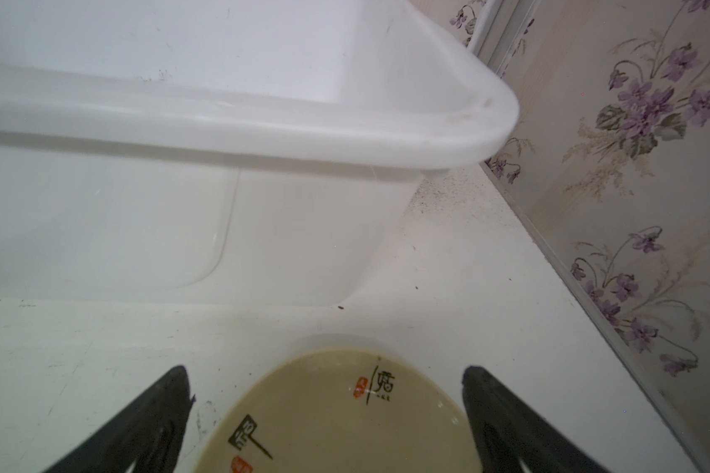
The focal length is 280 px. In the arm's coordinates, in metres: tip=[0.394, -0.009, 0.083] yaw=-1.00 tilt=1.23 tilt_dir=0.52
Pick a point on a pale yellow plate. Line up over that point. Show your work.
Pale yellow plate: pixel (345, 411)
Going straight down, the gripper lands at: (303, 426)
Offset right in the picture ≈ 0.022 m
Offset up in the picture ≈ 0.007 m
Picture right, in the arm's axes = (cos(yaw), sin(yaw)) = (cos(-1.00), sin(-1.00)) = (0.540, -0.841)
Picture up, in the arm's axes = (-sin(yaw), cos(yaw)) = (0.841, 0.540)
Move = offset right × picture right + offset up × picture up = 0.022 × (0.540, -0.841) + 0.007 × (0.841, 0.540) = (0.018, -0.015) m
New position = tip + move = (0.394, -0.009) + (0.018, -0.015) = (0.412, -0.024) m
Distance to move = √(0.018² + (-0.015)²) = 0.023 m
Lined up to begin with (within 0.02 m)? 0.023 ≥ 0.02, so no
